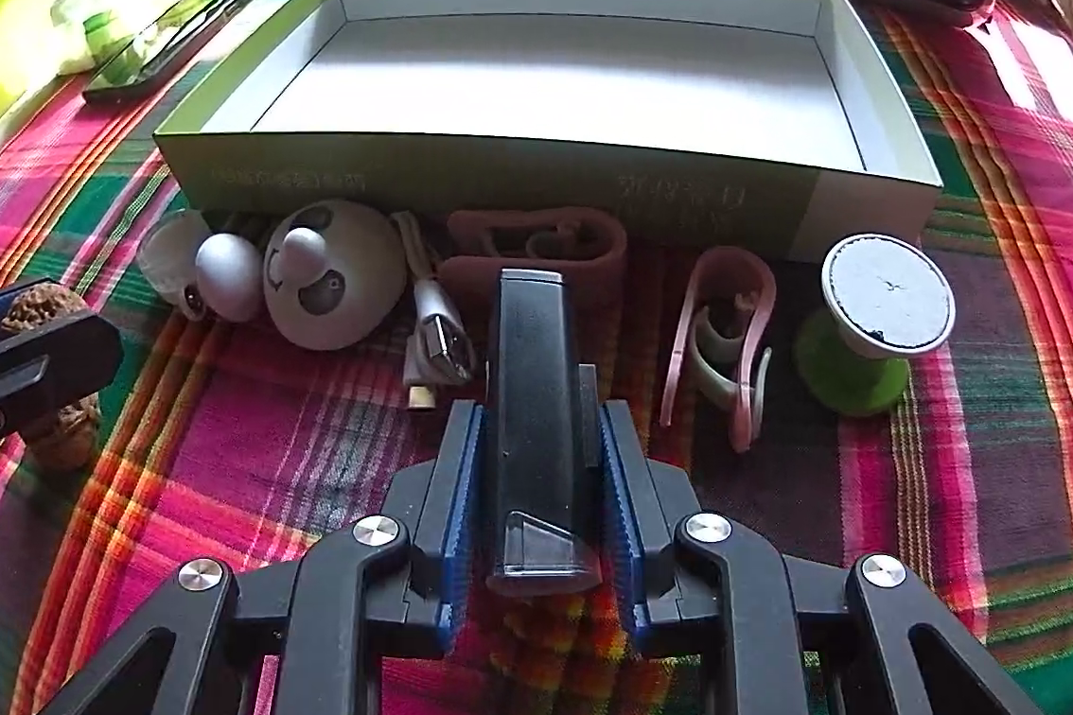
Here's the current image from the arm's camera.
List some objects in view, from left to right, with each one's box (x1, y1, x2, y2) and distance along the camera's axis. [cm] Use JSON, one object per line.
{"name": "white round device", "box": [262, 200, 406, 351], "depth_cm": 14.3}
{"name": "pink plastic clip", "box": [437, 207, 627, 311], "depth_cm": 15.2}
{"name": "pink plastic clip", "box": [660, 246, 777, 453], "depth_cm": 13.8}
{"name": "green white round stand", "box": [793, 234, 956, 417], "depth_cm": 10.8}

